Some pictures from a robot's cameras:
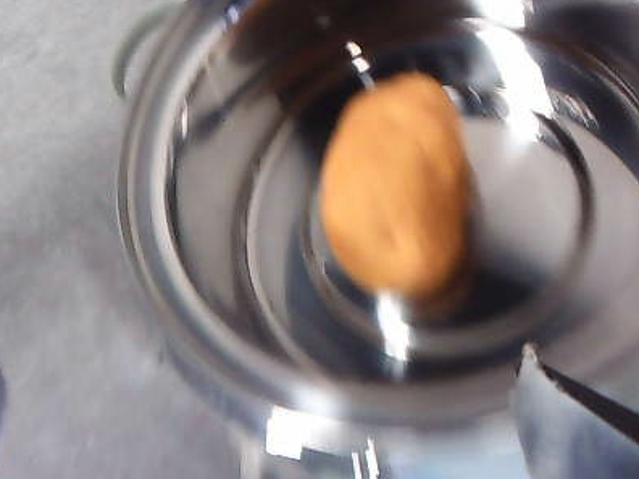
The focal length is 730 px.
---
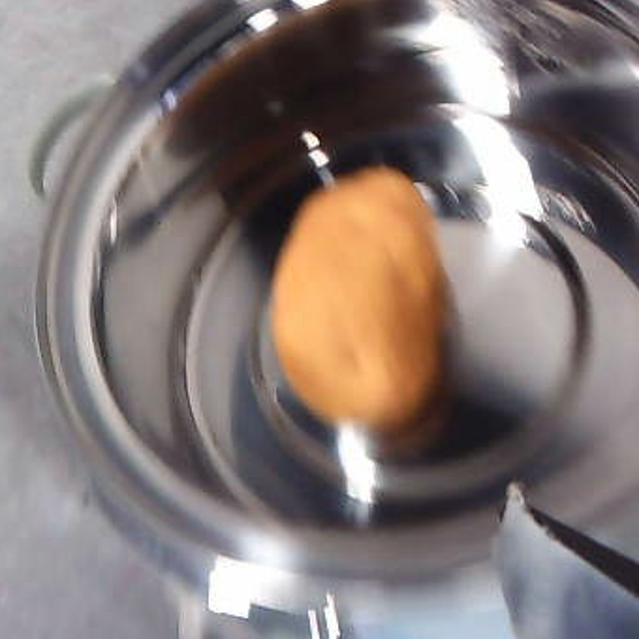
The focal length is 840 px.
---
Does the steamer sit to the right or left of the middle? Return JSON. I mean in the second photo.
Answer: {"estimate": "left"}
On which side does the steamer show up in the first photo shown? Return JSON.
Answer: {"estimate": "left"}
